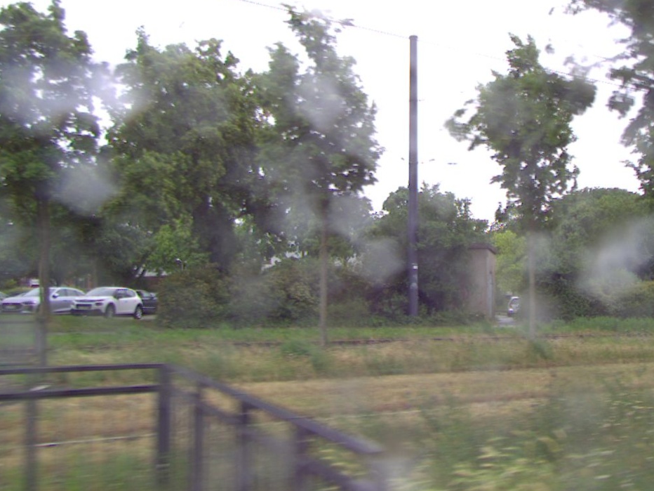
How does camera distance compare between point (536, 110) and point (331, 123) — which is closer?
point (536, 110)

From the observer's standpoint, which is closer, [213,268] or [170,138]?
[213,268]

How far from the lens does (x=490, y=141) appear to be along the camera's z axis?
19.7 feet

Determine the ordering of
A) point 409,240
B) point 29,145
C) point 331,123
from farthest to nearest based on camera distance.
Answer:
point 409,240 > point 29,145 > point 331,123

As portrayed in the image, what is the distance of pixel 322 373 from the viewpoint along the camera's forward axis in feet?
38.9

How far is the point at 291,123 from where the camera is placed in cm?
1489

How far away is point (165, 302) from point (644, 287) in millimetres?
22222

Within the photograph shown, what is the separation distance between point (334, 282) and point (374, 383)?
1816 centimetres

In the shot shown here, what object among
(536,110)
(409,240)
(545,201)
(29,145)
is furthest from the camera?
(409,240)

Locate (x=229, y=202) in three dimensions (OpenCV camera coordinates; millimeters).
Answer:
(-3229, -1371, 24195)

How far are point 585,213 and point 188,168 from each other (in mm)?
38853

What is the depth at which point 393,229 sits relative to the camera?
28773 millimetres

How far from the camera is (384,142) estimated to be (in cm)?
1468

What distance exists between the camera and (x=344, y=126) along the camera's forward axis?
13461mm

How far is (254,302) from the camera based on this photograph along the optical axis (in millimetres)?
25165

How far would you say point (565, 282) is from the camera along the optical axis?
30123mm

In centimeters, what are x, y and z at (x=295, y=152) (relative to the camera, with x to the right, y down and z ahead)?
(-57, -170, 1346)

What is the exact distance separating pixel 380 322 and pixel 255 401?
13879 mm

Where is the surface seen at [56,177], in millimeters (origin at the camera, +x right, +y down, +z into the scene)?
(-8020, -1914, 21960)

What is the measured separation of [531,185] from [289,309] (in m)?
11.6

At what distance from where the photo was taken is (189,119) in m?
26.5

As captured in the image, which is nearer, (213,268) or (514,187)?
(514,187)

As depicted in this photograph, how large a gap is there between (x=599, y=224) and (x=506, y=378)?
47343mm
